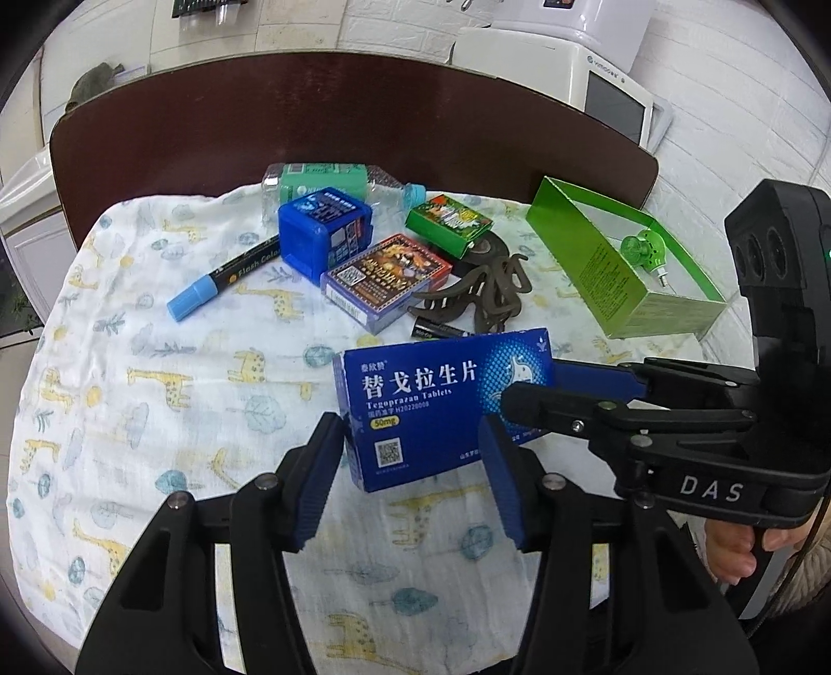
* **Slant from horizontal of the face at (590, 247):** 89 degrees
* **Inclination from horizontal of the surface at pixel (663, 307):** 89 degrees
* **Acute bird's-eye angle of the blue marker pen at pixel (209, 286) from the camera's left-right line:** 54 degrees
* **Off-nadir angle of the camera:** 41 degrees
